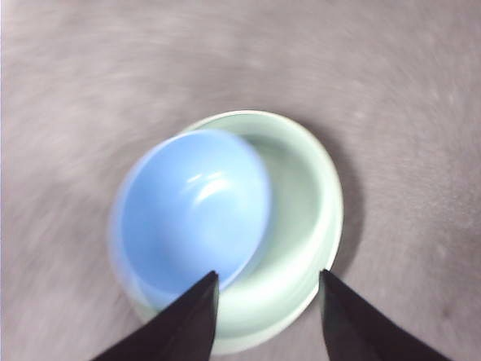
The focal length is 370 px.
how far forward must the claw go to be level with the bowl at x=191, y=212 I'd say 7.8in.
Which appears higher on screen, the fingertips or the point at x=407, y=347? The fingertips are higher in the image.
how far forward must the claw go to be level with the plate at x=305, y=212 I'd say 6.4in.
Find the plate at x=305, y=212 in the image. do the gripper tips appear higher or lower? In the image, the gripper tips appear lower than the plate at x=305, y=212.
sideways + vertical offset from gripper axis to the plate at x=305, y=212 You'd move 1.2in to the right and 1.8in down.
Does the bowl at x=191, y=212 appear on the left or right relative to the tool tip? Left, judging by the image.
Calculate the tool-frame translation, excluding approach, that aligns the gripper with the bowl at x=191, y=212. The gripper should go 2.7in to the left and 2.5in down.
